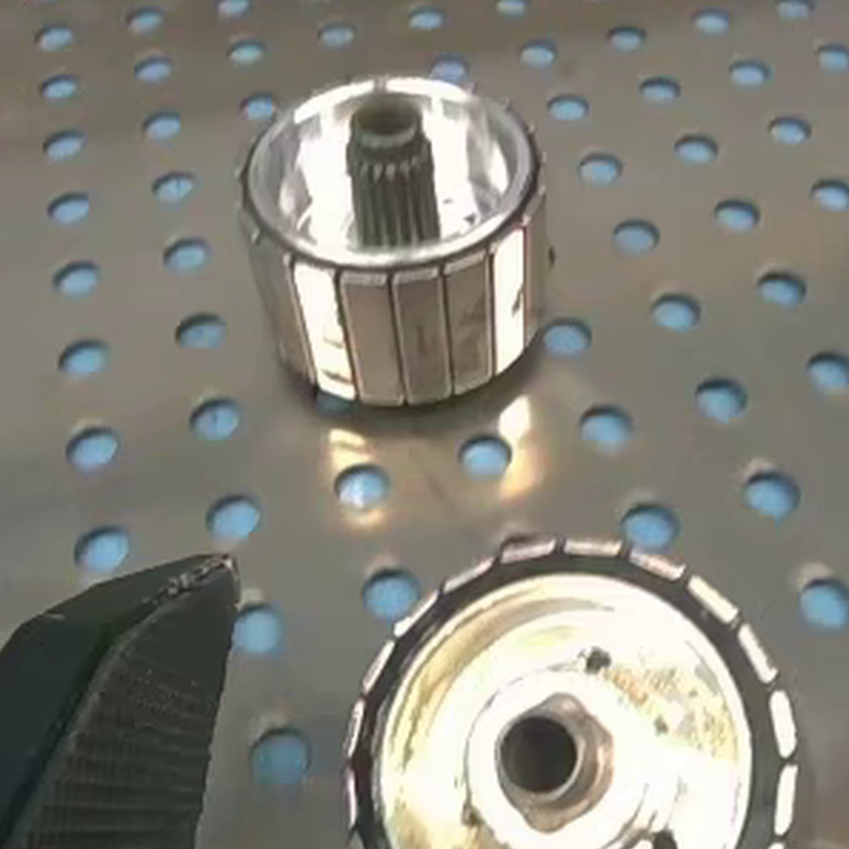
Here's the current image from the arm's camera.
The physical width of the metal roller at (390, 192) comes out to 3.9 cm.
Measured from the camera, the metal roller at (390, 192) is 15.2 cm away.
